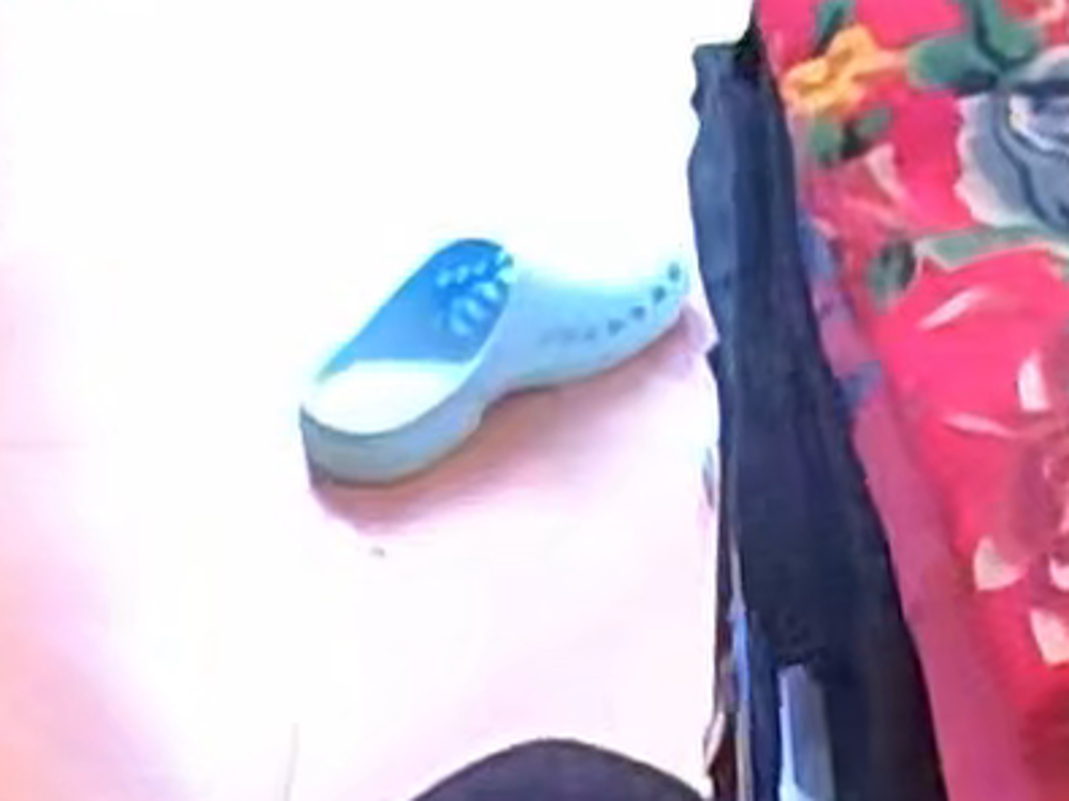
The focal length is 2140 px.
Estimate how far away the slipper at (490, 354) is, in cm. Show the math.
Opposite edges: (306, 462), (685, 257)
Actual span across the view ≈ 25.9 cm
Span in pixels = sqrt((685 - 306)^2 + (462 - 257)^2) = 431 px
Distance from the camera = focal length * actual span / span in pixels = 2140 * 25.9 / 431 = 128.6 cm
